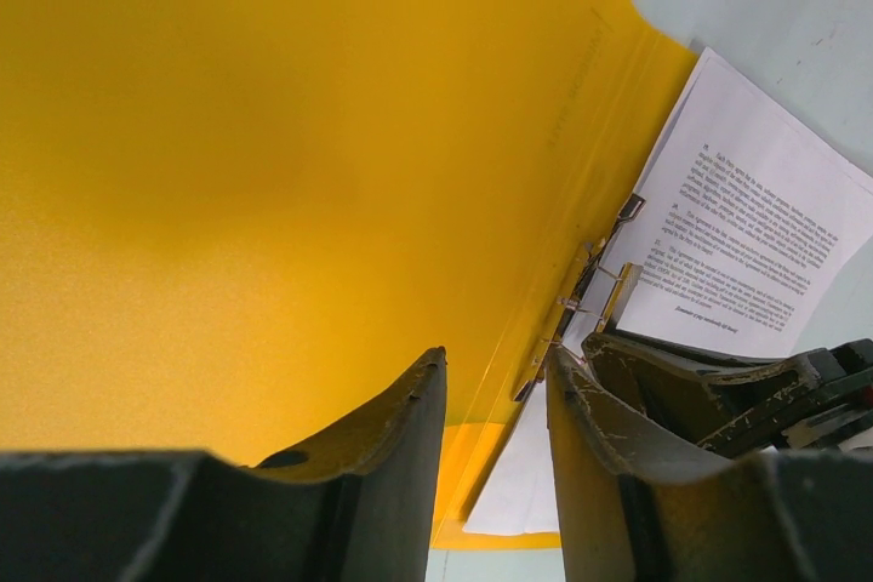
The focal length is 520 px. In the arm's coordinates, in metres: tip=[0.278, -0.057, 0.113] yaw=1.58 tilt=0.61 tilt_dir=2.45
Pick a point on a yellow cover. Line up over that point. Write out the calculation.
Yellow cover: pixel (304, 182)
Going straight down, the gripper lands at: (407, 255)
Gap right in the picture ≈ -0.038 m
Gap up in the picture ≈ 0.035 m
Picture right, in the arm's axes = (cos(yaw), sin(yaw)) = (cos(1.58), sin(1.58)) = (-0.009, 1.000)
Picture up, in the arm's axes = (-sin(yaw), cos(yaw)) = (-1.000, -0.009)
Move = gap right × picture right + gap up × picture up = -0.038 × (-0.009, 1.000) + 0.035 × (-1.000, -0.009) = (-0.035, -0.038) m
Target = tip + move = (0.278, -0.057) + (-0.035, -0.038) = (0.243, -0.095) m
Distance to move = √((-0.035)² + (-0.038)²) = 0.052 m
Already lined up (within 0.02 m)? 0.052 ≥ 0.02, so no
